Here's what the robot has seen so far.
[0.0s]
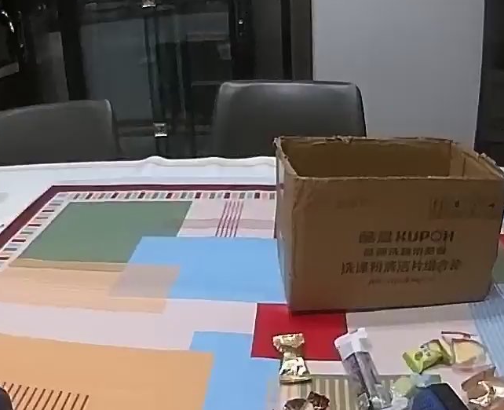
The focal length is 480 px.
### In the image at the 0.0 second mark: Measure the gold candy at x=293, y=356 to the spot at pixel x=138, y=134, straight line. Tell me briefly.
~63.0 inches

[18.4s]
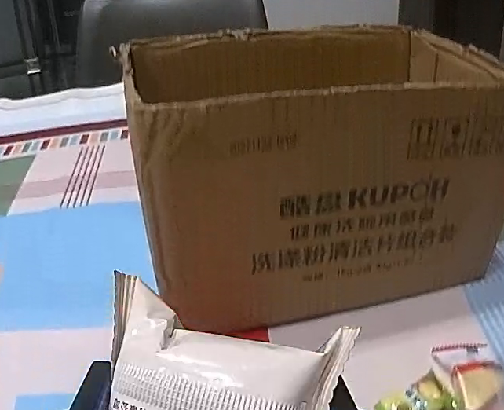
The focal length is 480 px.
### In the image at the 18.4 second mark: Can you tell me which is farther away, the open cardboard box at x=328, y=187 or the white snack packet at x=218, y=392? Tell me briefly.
The open cardboard box, by depth.

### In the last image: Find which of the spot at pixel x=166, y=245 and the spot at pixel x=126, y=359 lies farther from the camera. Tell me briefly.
The spot at pixel x=166, y=245.

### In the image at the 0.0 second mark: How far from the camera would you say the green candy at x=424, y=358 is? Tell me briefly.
About 16.5 inches from the camera.

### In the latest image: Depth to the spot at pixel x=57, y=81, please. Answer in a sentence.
Its depth is about 59.9 inches.

